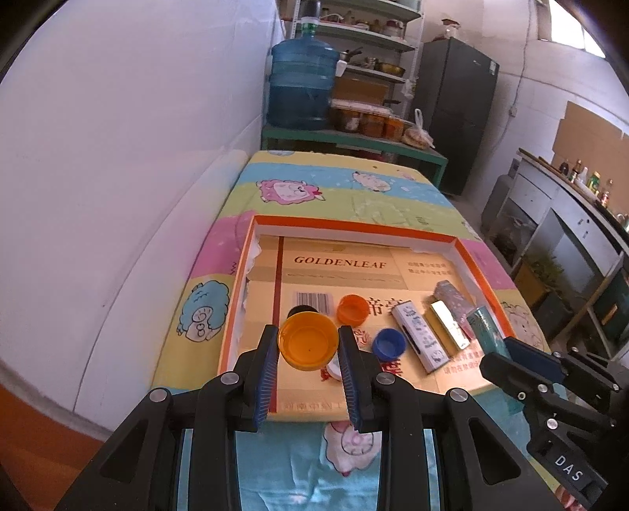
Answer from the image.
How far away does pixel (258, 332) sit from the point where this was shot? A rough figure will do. It's 21 cm away.
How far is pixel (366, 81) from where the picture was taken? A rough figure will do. Looks like 80 cm.
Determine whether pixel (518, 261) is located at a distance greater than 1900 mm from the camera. No
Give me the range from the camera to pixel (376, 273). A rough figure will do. Roughly 29 cm.
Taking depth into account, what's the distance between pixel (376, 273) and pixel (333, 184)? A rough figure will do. Looks like 26 cm.
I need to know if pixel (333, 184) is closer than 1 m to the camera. Yes
